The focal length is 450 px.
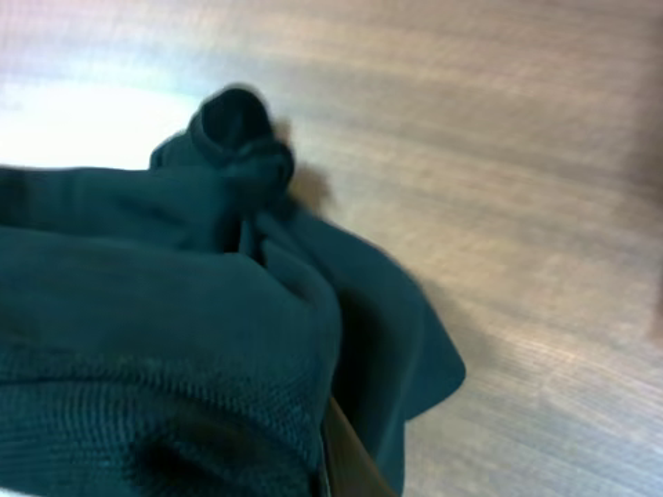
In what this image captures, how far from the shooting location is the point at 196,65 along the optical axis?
0.389m

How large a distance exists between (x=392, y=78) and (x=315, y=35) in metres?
0.080

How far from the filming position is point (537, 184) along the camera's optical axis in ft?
1.025

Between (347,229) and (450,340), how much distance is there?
0.338 ft

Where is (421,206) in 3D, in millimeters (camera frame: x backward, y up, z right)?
(-322, 30, 64)

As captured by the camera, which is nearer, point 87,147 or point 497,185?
point 497,185

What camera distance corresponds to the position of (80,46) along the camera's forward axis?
1.378 feet

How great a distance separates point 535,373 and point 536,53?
9.07 inches

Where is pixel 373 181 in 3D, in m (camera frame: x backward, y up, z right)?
(-0.332, 0.049, 0.031)

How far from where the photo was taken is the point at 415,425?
285 millimetres

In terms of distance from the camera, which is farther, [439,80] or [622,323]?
[439,80]

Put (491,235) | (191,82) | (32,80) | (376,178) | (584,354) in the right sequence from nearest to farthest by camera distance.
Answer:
1. (584,354)
2. (491,235)
3. (376,178)
4. (191,82)
5. (32,80)

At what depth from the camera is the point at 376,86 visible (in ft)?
1.158

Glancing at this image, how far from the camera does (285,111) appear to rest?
36.1 cm

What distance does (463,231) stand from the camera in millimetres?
312

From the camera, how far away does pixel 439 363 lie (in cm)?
28.2

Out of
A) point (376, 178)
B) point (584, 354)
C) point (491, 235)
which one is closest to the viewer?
point (584, 354)

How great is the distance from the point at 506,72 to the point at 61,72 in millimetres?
400

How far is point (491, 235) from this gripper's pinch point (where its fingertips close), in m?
0.246

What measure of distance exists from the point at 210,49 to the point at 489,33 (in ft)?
0.765

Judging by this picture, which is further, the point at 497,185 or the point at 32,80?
the point at 32,80

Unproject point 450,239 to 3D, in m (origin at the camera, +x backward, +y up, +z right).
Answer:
(-0.312, 0.006, 0.082)

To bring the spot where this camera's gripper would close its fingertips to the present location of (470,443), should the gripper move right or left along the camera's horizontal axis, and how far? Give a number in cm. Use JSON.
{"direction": "right", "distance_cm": 9.0}

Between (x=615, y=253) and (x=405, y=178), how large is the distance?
0.468ft

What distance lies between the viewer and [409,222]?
320mm

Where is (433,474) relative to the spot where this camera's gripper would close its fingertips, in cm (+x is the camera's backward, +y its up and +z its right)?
(-18.2, -10.4, 6.7)

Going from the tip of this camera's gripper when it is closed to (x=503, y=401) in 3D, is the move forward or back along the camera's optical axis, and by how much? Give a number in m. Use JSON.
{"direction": "forward", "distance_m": 0.186}
